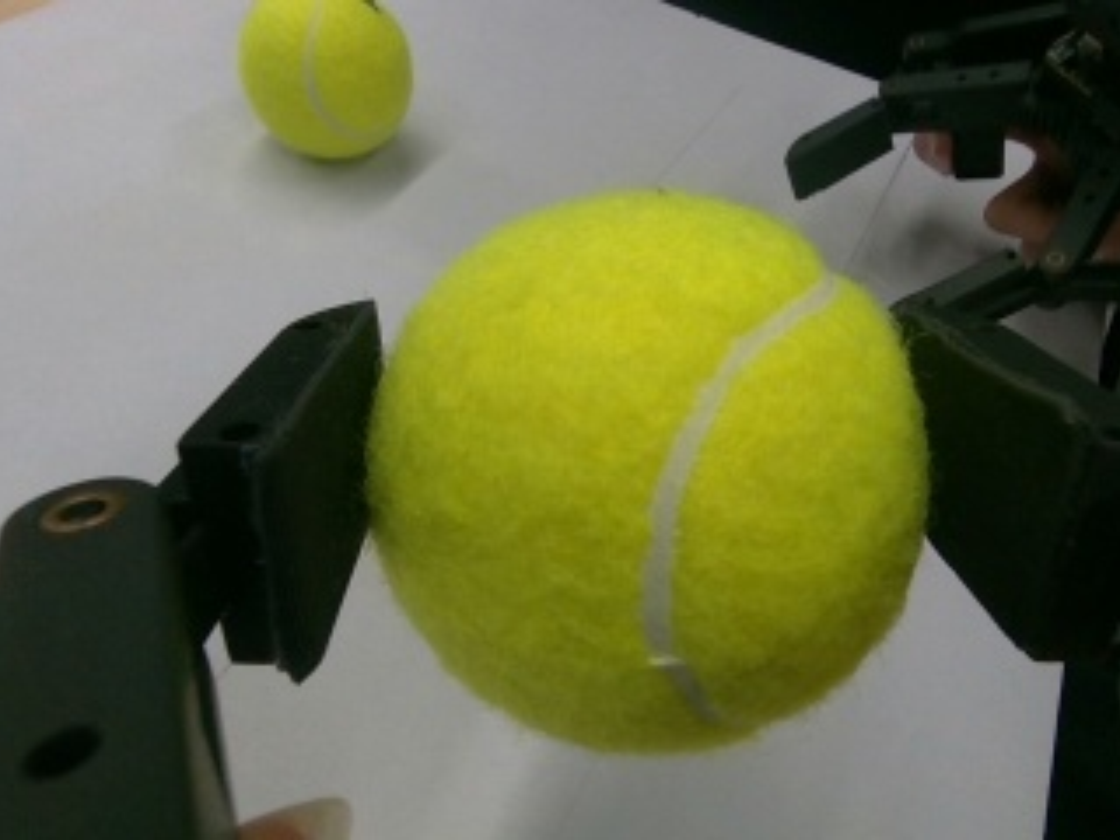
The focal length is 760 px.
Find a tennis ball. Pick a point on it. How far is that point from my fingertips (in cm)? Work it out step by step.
Where the fingertips would meet: pixel (620, 387), depth ≈ 10.8 cm
Tennis ball: pixel (645, 453), depth ≈ 6.0 cm
Ahead = object depth − fingertip depth = 6.0 − 10.8 = -4.8 cm
Right of the fingertips ≈ 0.0 cm
Down from the fingertips ≈ 0.7 cm
Straight-line distance = √(ahead² + right² + down²) = √((-4.8)² + 0.0² + 0.7²) = 4.9 cm
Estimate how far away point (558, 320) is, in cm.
6.4
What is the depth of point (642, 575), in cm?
6.0
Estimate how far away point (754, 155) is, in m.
0.368
